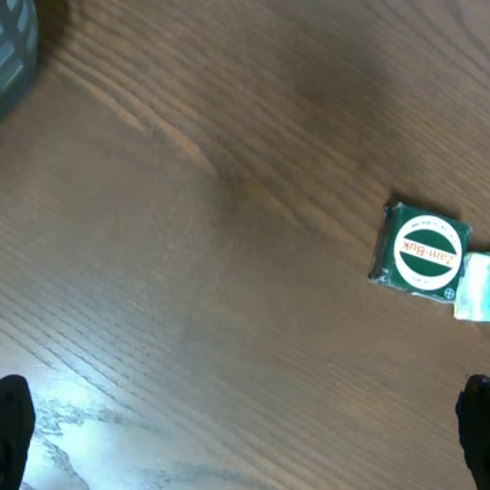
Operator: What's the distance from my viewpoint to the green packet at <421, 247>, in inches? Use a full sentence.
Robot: In camera coordinates, the green packet at <421, 247> has a depth of 13 inches.
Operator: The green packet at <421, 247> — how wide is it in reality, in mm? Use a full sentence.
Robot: A gripper closing on the green packet at <421, 247> needs an opening of about 63 millimeters.
